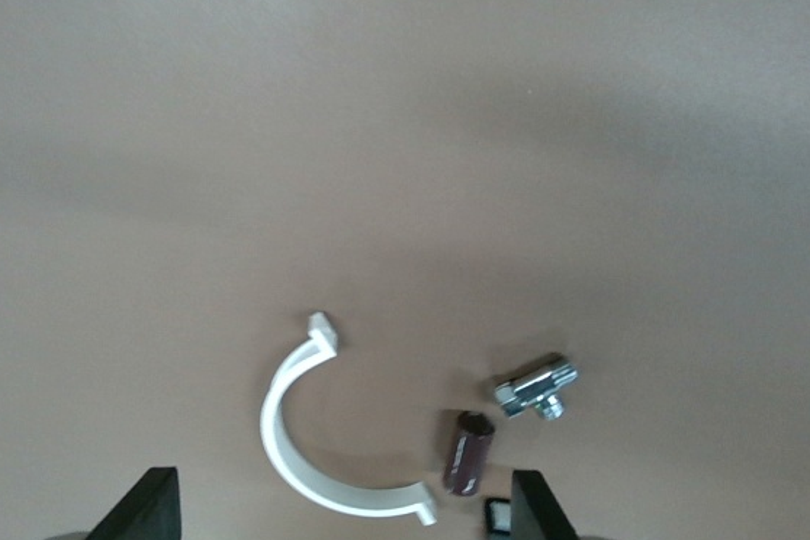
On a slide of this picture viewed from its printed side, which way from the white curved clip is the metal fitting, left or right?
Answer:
right
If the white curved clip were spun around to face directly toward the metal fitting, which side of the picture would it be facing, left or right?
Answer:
right
